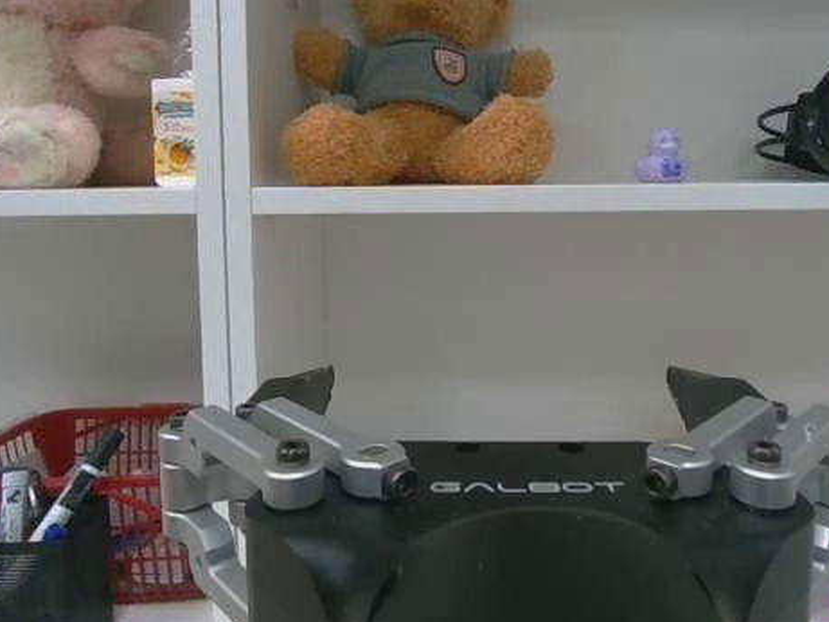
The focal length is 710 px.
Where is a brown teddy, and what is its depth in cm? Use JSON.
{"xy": [443, 114], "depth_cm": 59.1}
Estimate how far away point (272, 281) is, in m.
0.538
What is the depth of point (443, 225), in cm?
72.7
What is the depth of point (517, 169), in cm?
52.0
